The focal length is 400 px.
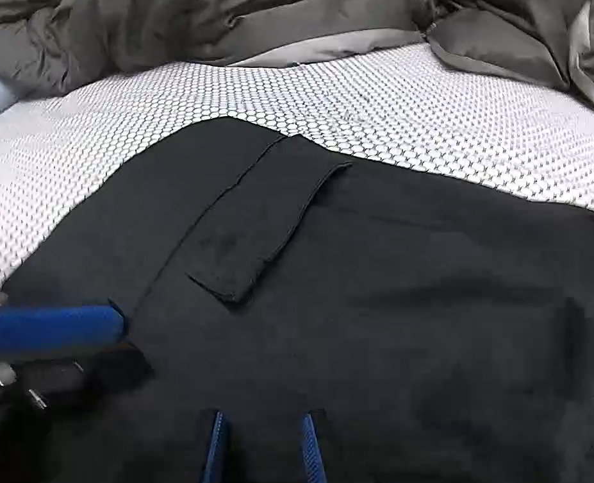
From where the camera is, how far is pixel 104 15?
46.2 centimetres

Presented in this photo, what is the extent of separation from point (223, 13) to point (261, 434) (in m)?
0.52

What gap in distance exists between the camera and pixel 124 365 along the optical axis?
0.12 metres

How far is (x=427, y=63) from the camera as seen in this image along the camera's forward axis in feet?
1.48

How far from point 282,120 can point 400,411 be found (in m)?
0.27

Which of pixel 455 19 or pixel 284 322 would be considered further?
pixel 455 19

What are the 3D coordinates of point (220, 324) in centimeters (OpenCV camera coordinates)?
(-2.8, 3.0, 13.9)

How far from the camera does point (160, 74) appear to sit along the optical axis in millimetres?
515

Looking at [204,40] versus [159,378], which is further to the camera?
[204,40]

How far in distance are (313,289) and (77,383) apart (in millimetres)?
90

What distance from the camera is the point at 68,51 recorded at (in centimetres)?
51.6

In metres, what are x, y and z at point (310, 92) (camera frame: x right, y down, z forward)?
(0.017, -0.159, 0.399)

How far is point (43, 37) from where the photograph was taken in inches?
20.60

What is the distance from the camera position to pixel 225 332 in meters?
0.14

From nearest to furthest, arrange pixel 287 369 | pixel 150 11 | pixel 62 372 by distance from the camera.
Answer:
1. pixel 62 372
2. pixel 287 369
3. pixel 150 11

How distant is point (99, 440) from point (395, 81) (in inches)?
16.69

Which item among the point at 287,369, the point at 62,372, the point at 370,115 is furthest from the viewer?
the point at 370,115

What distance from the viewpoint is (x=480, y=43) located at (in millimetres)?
427

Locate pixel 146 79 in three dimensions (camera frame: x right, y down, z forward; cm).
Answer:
(-20.5, -24.2, 50.5)

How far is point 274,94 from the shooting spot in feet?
1.31

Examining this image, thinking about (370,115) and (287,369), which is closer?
(287,369)

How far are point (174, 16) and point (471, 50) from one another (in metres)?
0.39

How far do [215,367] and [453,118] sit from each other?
0.31 metres
